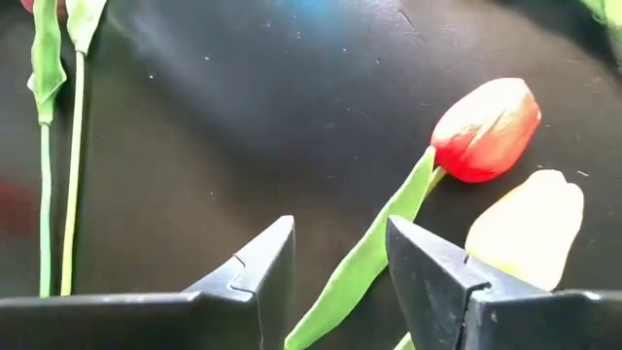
Moving the cream tulip at pixel [530, 228] the greatest distance sideways to touch a side border, which border, right or left, would it touch? Answer in JSON.
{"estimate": "left"}
If the gripper is at the image centre, which way, right or left, must it move in the image to reach the red tulip at pixel [486, 117]? Answer in JSON.
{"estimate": "right"}
